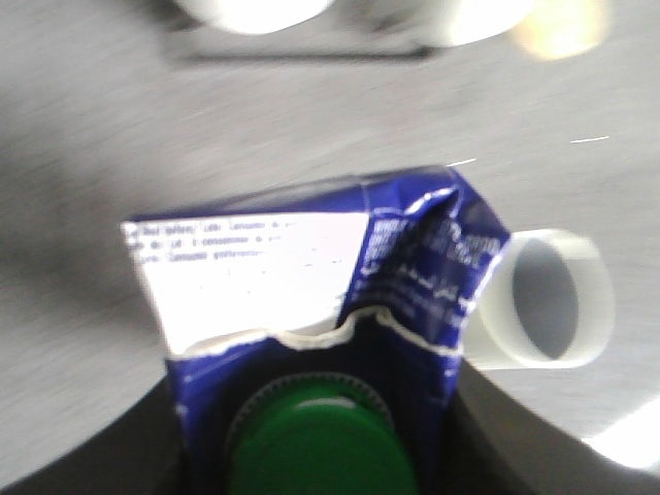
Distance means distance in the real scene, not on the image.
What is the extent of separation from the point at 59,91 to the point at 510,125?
1.240 feet

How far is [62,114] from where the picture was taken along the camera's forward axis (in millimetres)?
325

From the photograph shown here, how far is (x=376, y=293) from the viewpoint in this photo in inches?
3.28

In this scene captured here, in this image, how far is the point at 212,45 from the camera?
1.240 ft

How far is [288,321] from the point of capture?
0.253 feet

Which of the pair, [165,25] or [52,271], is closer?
[52,271]

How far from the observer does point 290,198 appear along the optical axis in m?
0.070

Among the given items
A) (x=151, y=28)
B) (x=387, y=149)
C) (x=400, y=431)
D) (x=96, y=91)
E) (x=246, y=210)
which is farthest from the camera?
(x=387, y=149)

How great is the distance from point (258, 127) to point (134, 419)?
32.5 cm

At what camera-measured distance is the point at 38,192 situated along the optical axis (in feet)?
1.006

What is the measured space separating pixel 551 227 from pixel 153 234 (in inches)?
18.00

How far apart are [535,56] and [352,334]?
519 mm

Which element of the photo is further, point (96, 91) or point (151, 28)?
point (151, 28)

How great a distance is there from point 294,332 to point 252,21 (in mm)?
266

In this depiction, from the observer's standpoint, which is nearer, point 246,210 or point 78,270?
point 246,210

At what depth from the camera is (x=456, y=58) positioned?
0.484 meters

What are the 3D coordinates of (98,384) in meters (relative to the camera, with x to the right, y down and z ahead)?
(-0.132, 0.090, 0.289)

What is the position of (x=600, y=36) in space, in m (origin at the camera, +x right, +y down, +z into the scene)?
(0.301, -0.210, 0.568)

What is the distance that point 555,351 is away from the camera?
31.3cm

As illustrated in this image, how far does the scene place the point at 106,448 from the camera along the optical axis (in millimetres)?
68

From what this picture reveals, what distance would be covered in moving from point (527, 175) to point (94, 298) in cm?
37.4

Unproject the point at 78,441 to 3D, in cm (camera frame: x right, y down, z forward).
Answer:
(-13.7, 11.8, 27.7)

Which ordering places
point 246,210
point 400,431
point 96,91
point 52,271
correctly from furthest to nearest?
point 96,91
point 52,271
point 400,431
point 246,210
